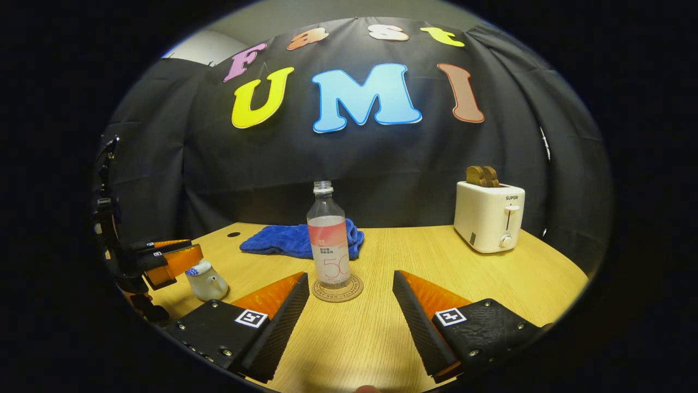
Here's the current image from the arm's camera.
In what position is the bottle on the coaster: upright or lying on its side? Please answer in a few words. Standing upright
Is the round coaster at pixel (340, 293) more than 0.11 m from where the picture was taken? Yes.
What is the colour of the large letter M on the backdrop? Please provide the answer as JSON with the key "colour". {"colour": "blue"}
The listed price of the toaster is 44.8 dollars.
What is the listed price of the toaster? The listed price of the toaster is 44.8 dollars.
How much farther into the scene does the folded blue towel at pixel (283, 243) lie than the white toaster at pixel (488, 215)? 0.151 m.
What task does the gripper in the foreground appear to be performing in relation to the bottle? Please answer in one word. Reaching
